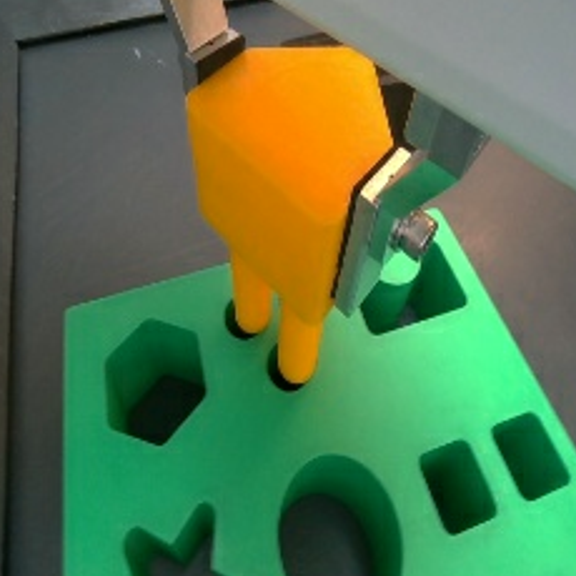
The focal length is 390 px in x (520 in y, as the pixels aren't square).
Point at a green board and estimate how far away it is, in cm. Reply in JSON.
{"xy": [462, 482], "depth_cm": 19.2}
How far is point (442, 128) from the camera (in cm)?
8.9
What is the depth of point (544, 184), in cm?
33.6
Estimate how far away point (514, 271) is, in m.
0.293
